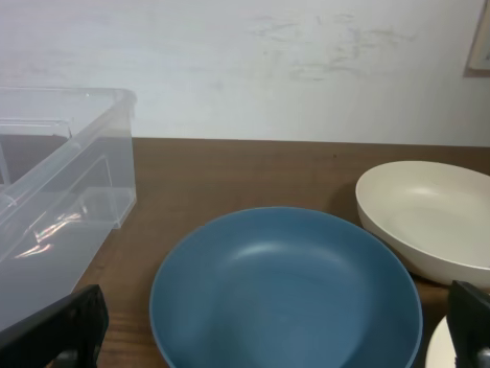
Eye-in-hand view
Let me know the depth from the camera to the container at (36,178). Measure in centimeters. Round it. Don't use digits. twenty-two centimetres
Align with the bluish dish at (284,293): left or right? right
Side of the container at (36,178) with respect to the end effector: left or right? left
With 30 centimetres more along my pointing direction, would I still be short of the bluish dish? no
